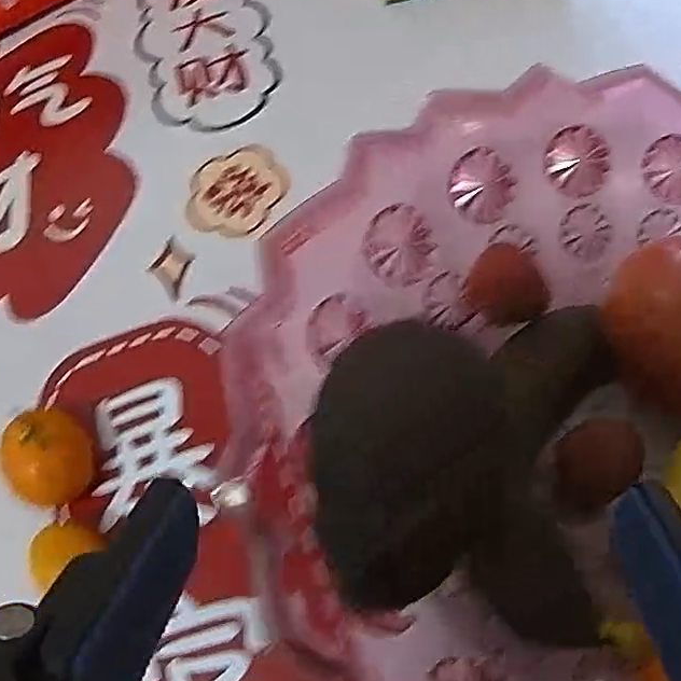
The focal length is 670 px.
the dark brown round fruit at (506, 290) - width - 2.9 cm
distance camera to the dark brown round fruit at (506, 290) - 23.5 cm
